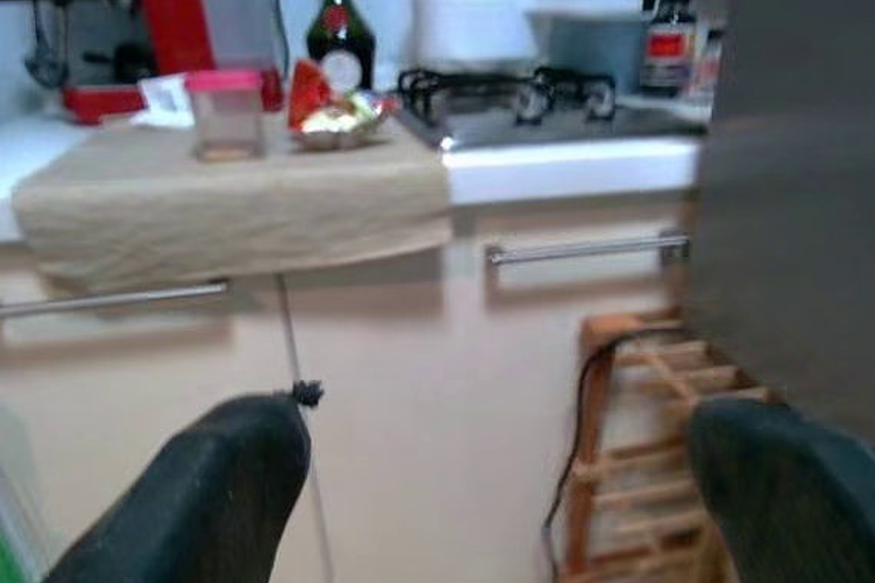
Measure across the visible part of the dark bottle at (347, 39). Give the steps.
Real size ≈ 9.6 cm
Edge pixels: (306, 39), (374, 39)
Apparent size = 374 - 306 = 68 px
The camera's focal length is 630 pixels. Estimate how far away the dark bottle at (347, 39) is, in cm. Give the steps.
Depth = focal length · real size / apparent size = 630 · 9.6 / 68 = 88.9 cm
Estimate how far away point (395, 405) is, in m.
0.659
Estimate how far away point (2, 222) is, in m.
0.486
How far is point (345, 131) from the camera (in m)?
0.576
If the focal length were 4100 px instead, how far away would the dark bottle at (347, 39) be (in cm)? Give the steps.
Depth = focal length · real size / apparent size = 4100 · 9.6 / 68 = 578.8 cm
